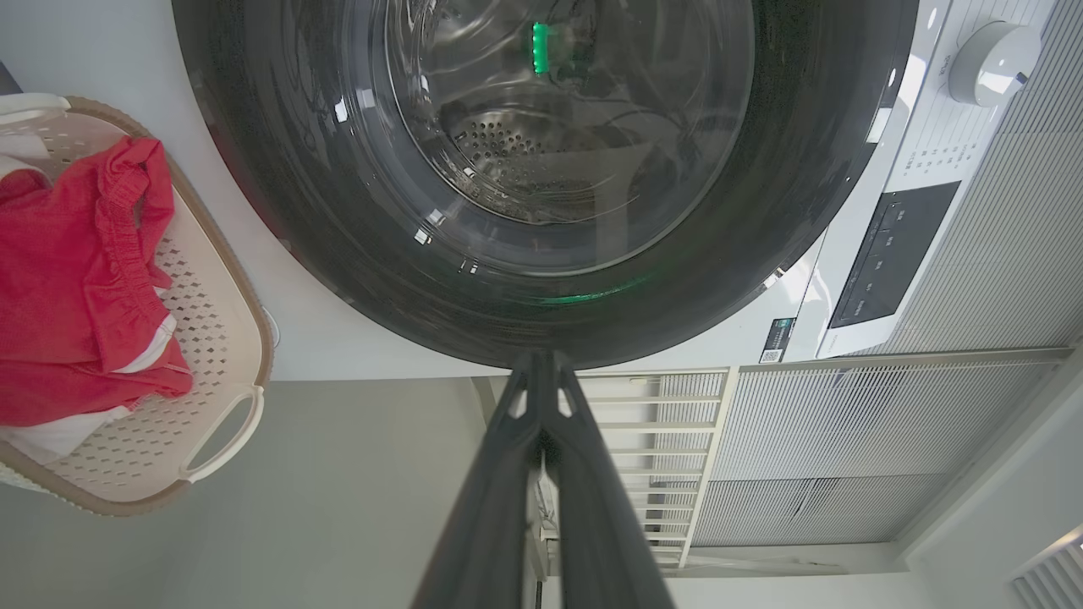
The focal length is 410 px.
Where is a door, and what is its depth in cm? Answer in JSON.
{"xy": [338, 237], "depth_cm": 35.7}
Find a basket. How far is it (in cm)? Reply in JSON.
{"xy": [222, 279], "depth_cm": 40.3}
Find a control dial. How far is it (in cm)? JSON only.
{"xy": [990, 59], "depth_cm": 27.0}
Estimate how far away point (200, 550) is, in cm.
52.2
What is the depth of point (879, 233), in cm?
33.9
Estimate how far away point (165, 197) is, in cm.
34.4
